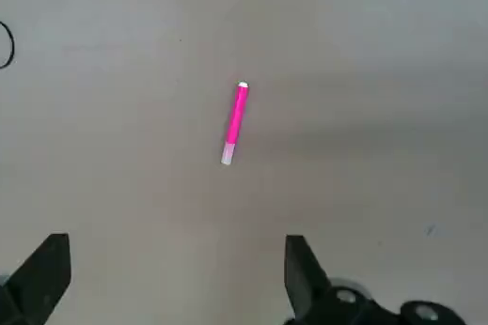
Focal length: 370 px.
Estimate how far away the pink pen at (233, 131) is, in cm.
58.6
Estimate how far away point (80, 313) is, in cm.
65.3
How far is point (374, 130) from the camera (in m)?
0.570
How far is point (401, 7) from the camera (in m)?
0.535
